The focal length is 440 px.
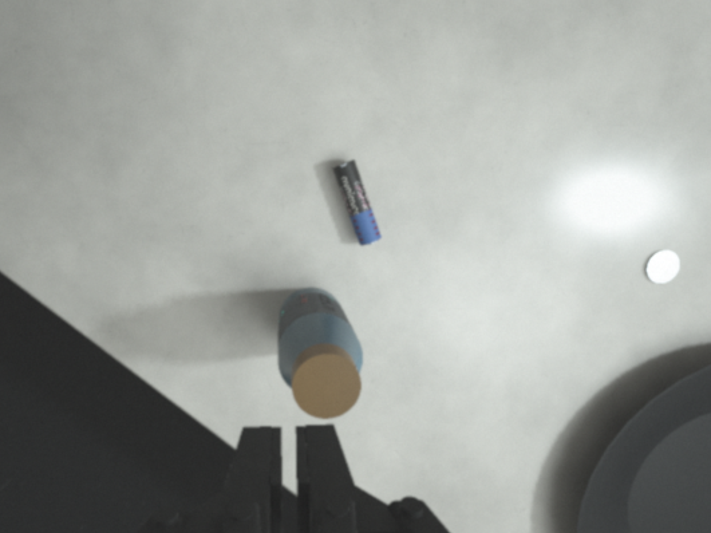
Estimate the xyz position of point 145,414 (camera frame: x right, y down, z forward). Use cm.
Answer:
(-38.0, 26.6, 73.0)

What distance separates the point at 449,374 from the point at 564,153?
0.520ft

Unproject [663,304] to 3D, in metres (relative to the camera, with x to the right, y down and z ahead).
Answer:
(0.204, 0.027, 0.323)

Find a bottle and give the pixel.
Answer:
(319, 354)

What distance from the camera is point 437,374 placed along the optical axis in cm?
30.4

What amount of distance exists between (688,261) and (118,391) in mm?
791

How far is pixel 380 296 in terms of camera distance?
288mm

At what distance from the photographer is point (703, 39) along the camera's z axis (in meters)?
0.295

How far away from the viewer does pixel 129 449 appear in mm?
634

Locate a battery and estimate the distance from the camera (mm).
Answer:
(356, 202), 260 mm

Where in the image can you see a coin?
(662, 267)

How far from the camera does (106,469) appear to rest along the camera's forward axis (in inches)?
22.43

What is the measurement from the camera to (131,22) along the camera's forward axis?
0.770 ft

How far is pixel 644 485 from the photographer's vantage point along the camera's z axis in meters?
0.343

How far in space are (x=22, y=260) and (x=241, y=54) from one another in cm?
18.2

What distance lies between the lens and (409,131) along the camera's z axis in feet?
0.895
